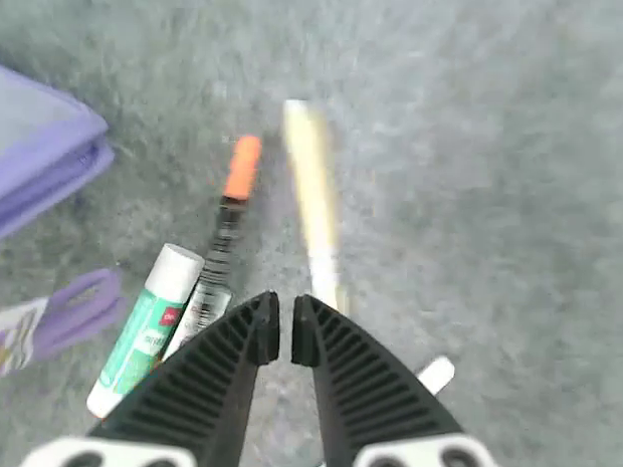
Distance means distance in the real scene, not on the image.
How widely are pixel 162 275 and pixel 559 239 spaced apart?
19.4 cm

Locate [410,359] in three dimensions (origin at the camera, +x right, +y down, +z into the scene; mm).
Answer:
(50, 63, 226)

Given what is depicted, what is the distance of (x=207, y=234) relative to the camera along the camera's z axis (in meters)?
0.218

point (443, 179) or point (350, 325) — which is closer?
point (350, 325)

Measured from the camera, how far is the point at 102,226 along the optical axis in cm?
21.5

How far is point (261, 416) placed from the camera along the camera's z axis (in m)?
0.225

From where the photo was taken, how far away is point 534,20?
220 millimetres

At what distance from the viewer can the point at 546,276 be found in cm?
22.9

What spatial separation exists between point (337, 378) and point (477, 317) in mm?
151

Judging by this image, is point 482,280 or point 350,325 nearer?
point 350,325

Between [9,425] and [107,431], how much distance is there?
18.5cm

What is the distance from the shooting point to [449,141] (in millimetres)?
223

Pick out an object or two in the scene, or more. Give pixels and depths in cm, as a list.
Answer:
- pale stick (313,184): 22.0 cm

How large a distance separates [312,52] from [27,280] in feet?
0.561

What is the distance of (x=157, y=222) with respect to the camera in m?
0.216

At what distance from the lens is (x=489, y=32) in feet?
0.720

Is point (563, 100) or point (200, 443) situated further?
point (563, 100)

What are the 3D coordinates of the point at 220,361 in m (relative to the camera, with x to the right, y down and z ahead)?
(-0.020, 0.029, 0.102)
